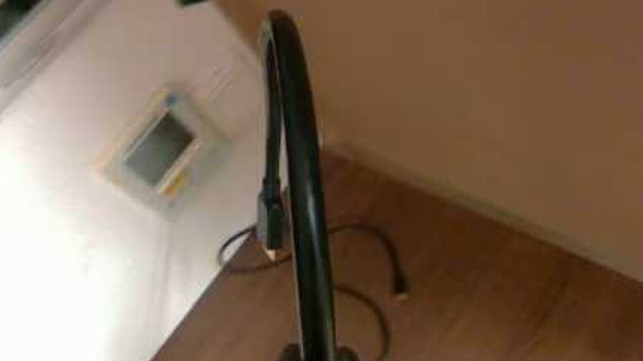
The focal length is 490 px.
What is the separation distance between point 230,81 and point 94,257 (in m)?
0.27

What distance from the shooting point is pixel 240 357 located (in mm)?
627

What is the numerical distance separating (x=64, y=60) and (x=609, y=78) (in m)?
0.47

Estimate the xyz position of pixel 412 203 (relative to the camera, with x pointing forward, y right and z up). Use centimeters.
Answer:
(65.1, 12.2, -3.1)

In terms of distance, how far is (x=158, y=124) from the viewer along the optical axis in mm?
562

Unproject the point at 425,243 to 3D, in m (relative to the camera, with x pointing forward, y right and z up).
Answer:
(0.608, 0.131, -0.080)

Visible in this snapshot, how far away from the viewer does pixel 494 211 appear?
0.58m

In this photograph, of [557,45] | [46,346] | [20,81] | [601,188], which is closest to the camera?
[557,45]

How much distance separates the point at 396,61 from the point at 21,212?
0.41m

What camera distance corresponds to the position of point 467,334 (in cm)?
52.6

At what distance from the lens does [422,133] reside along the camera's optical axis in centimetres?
55.0

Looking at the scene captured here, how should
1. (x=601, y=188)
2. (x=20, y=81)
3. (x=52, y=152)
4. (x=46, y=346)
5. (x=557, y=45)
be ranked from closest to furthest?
(x=557, y=45) → (x=601, y=188) → (x=20, y=81) → (x=52, y=152) → (x=46, y=346)

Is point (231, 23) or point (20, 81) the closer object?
point (20, 81)

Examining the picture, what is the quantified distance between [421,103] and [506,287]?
227 mm

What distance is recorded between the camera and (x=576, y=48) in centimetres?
30.6

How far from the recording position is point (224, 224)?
0.70 metres

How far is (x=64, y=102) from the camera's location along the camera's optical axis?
1.610ft

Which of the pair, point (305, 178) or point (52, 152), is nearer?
point (305, 178)

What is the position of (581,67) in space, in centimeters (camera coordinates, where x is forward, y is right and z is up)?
(31.6, 17.0, 7.4)

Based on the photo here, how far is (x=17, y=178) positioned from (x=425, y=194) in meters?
0.47

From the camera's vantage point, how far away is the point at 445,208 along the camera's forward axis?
625 mm

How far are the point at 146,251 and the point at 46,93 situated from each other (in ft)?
0.77
